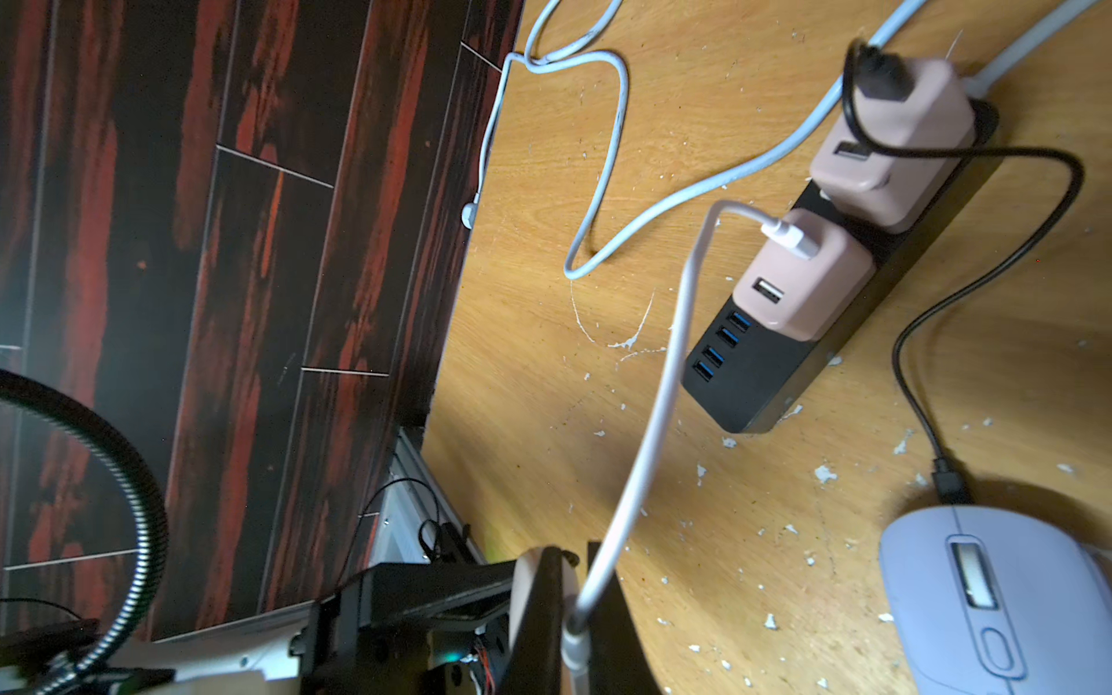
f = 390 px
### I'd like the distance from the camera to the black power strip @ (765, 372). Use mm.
185

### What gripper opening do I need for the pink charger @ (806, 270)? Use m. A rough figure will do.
0.04

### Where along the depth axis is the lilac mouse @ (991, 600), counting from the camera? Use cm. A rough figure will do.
13

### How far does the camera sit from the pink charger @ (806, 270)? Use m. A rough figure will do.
0.14

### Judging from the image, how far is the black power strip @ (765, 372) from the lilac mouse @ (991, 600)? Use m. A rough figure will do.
0.10

